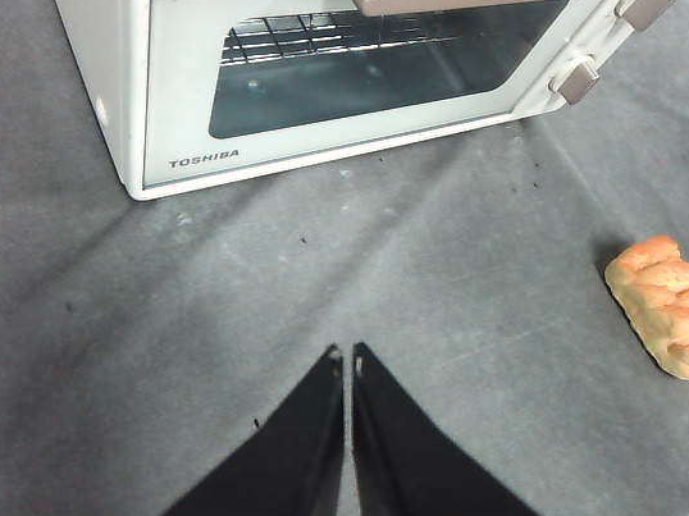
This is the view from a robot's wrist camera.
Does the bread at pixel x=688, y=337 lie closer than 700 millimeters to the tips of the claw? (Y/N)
Y
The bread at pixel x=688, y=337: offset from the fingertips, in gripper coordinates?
right 233 millimeters, then down 143 millimeters, then forward 234 millimeters
